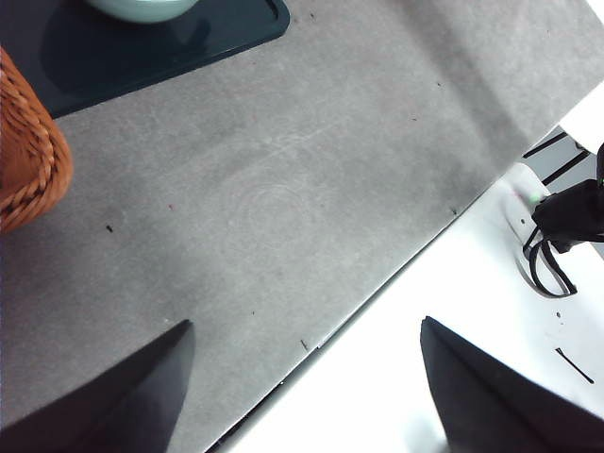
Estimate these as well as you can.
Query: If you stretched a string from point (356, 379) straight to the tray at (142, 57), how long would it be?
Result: ~11.7 in
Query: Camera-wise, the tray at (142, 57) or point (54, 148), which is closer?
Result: point (54, 148)
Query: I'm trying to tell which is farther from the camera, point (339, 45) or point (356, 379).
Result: point (339, 45)
